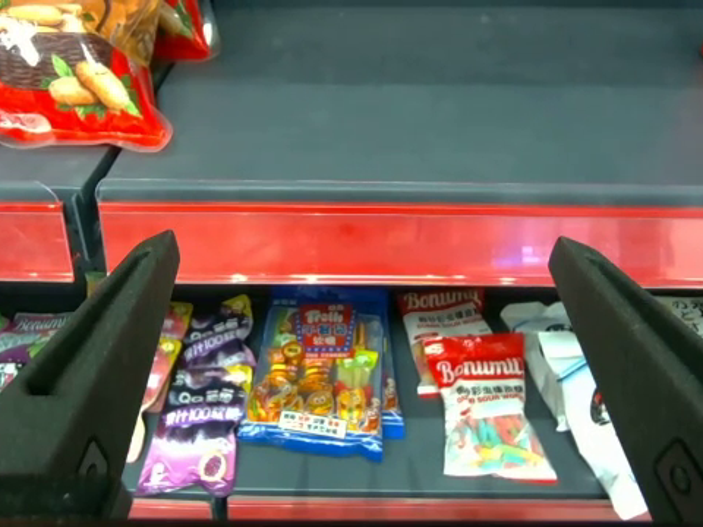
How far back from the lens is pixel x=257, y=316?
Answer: 25.2 inches
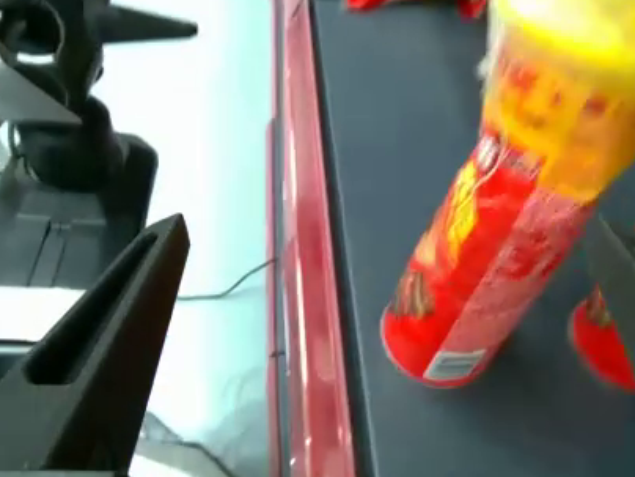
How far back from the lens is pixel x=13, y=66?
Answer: 16.3 inches
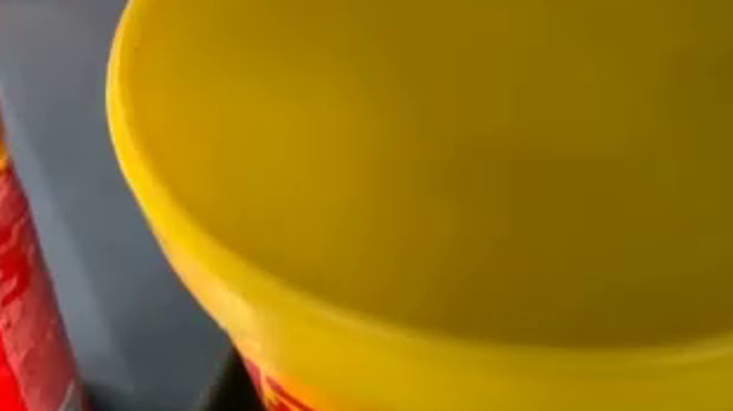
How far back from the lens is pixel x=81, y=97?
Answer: 19.2 inches
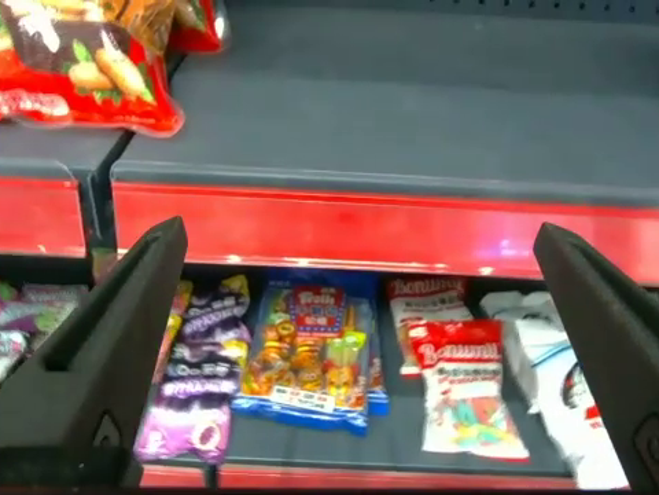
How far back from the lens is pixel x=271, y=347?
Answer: 22.1 inches
